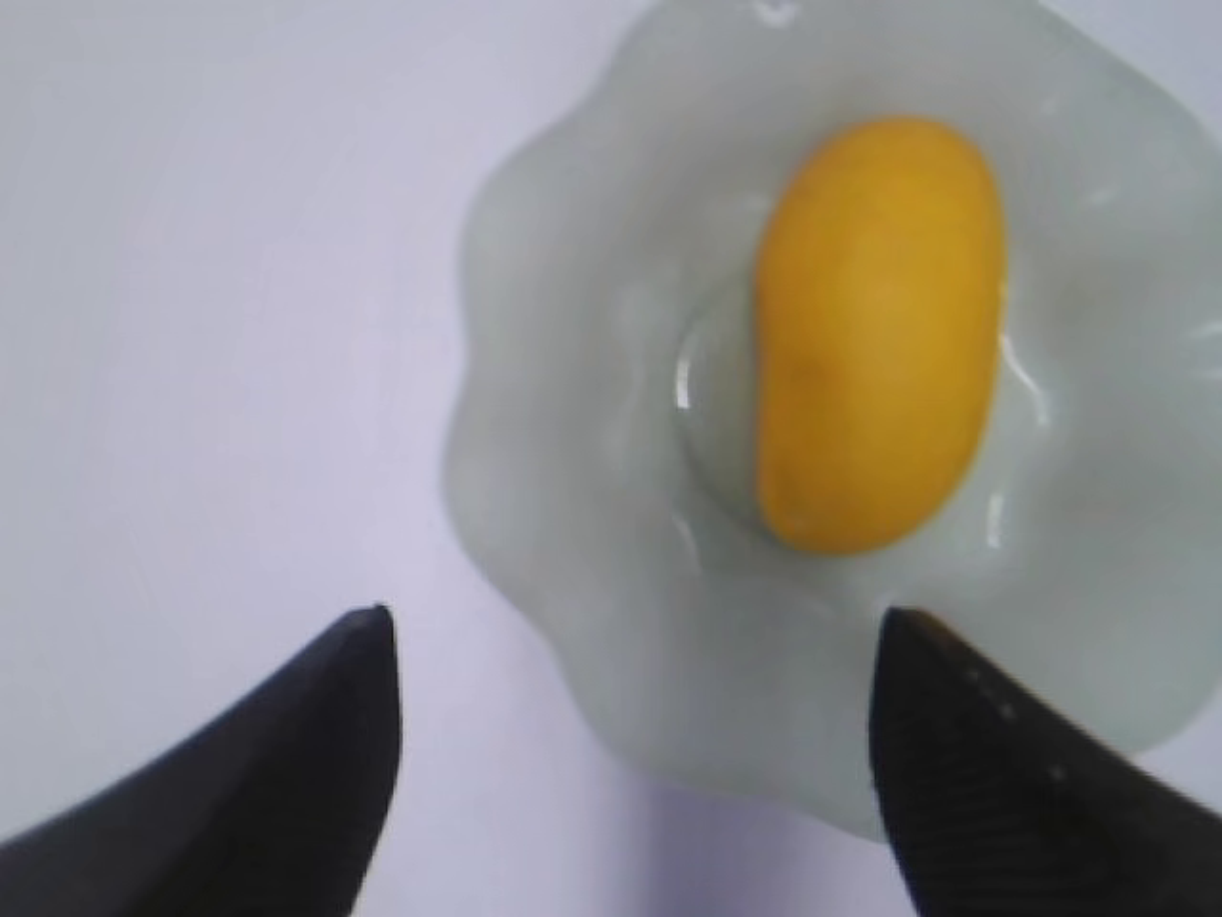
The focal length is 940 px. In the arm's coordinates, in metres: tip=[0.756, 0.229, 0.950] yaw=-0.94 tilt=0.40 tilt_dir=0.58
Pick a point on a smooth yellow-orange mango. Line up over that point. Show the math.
Smooth yellow-orange mango: at (881, 266)
Where the gripper would land: (611, 563)
Gap right in the image: about 0.066 m
Gap up in the image: about 0.079 m
Image right, in the arm's axes = (cos(yaw), sin(yaw)) = (cos(-0.94), sin(-0.94)) = (0.590, -0.808)
Image up, in the arm's axes = (-sin(yaw), cos(yaw)) = (0.808, 0.590)
Move = gap right * image right + gap up * image up = 0.066 * (0.590, -0.808) + 0.079 * (0.808, 0.590) = (0.103, -0.007) m
Target = tip + move = (0.756, 0.229) + (0.103, -0.007) = (0.859, 0.222) m
Length of the move = sqrt(0.103^2 + (-0.007)^2) = 0.103 m
Already lined up (within 0.02 m)? 0.103 >= 0.02, so no
